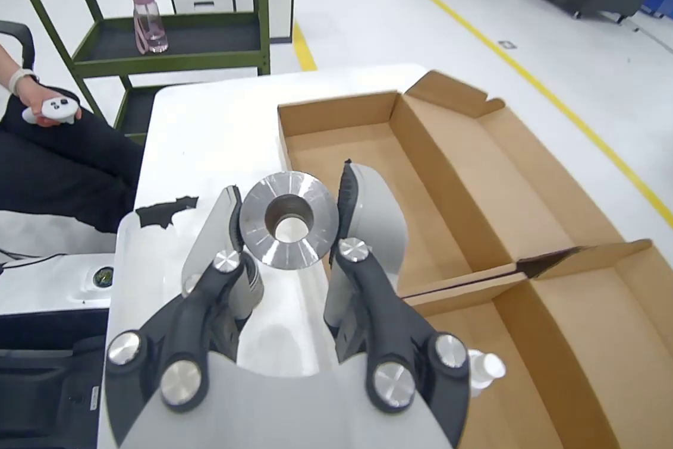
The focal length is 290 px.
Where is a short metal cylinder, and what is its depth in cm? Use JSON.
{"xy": [284, 195], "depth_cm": 11.4}
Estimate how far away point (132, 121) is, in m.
1.123
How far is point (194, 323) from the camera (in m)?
0.069
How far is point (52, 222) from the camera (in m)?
0.967
